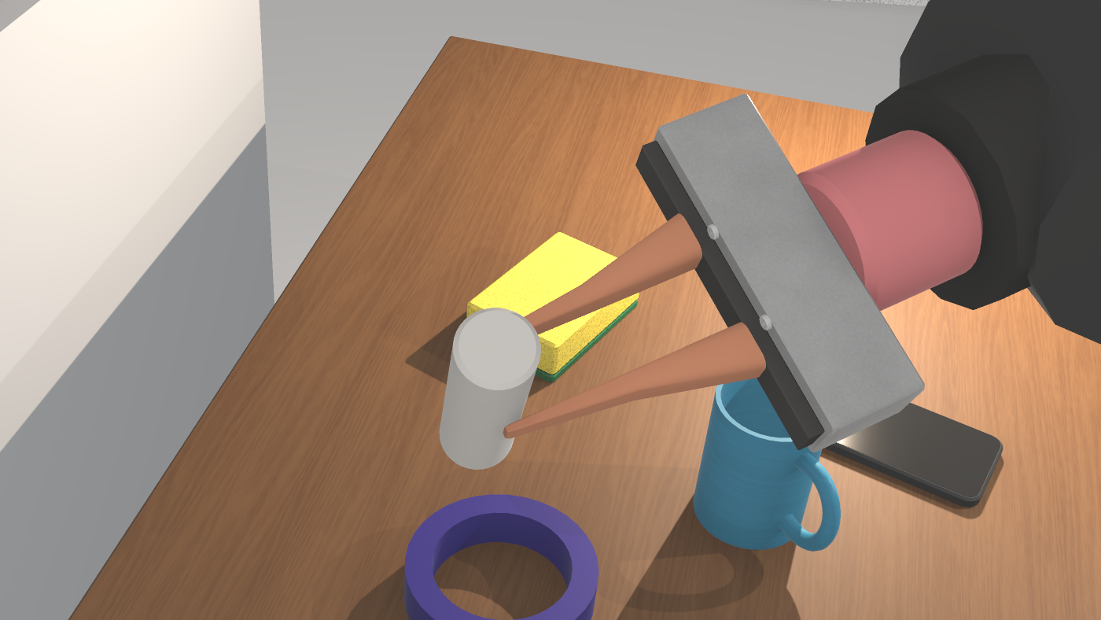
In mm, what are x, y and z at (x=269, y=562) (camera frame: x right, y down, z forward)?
(-155, 140, 762)

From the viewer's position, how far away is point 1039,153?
43.2 cm

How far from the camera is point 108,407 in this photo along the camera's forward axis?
3.842ft

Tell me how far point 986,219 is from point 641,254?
112 mm

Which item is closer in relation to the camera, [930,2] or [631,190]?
[930,2]

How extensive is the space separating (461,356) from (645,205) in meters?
0.711

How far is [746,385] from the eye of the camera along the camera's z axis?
0.803 m

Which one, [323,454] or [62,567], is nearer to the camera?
[323,454]

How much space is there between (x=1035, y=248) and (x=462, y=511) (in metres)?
0.413

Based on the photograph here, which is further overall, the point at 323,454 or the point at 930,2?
the point at 323,454

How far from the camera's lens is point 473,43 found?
4.165 ft

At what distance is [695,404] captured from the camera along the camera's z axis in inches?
35.30

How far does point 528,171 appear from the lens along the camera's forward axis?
1103 mm

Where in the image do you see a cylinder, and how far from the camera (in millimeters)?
(487, 385), 378 millimeters

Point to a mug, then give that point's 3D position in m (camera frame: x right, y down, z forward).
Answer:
(759, 476), at (0.116, 0.092, 0.765)

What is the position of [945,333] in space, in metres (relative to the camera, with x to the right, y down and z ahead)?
(0.280, 0.017, 0.979)

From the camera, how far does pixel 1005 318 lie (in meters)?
1.000

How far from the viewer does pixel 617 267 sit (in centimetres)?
43.4

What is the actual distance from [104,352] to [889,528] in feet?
2.168
